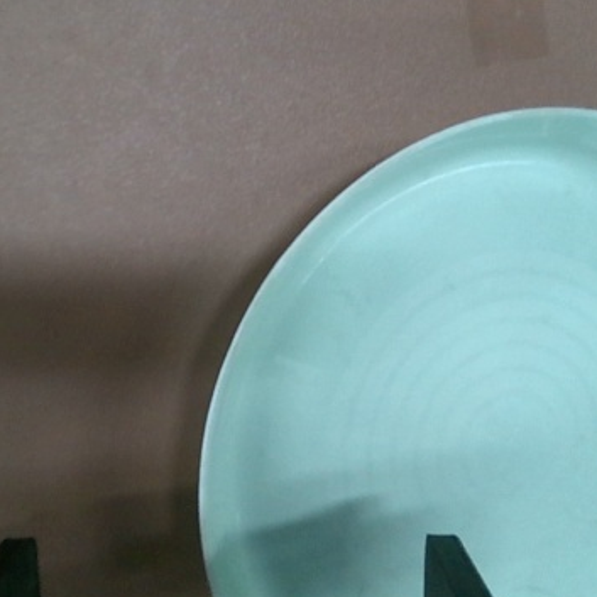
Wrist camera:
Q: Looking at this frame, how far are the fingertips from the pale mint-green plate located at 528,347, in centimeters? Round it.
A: 10
